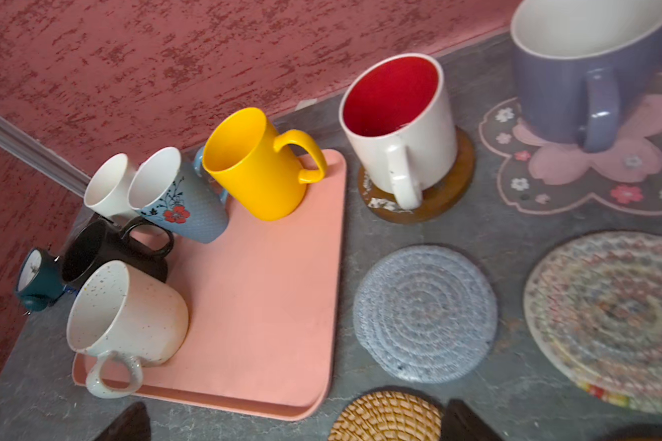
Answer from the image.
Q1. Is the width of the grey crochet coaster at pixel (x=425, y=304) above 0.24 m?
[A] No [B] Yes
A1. [A] No

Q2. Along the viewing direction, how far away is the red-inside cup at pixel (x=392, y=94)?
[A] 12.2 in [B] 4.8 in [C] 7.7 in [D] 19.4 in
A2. [A] 12.2 in

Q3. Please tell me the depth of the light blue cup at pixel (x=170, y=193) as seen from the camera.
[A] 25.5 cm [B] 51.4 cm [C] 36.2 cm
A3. [C] 36.2 cm

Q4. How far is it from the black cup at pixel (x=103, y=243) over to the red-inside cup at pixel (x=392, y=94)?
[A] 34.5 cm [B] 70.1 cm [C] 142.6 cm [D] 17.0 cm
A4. [A] 34.5 cm

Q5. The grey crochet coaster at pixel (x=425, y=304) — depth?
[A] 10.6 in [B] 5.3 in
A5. [A] 10.6 in

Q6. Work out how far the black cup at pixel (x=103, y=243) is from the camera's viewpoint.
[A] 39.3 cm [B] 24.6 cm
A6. [A] 39.3 cm

